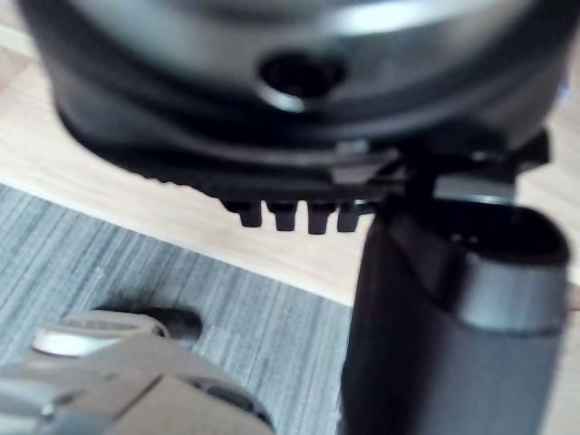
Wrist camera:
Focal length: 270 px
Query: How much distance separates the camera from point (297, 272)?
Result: 54.4 cm.
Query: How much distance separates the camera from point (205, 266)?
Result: 52.9 cm.
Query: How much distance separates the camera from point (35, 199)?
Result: 48.1 cm.
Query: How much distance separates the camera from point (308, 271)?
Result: 54.5 cm.
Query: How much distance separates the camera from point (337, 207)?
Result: 11.1 cm.
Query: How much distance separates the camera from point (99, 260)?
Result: 48.4 cm.
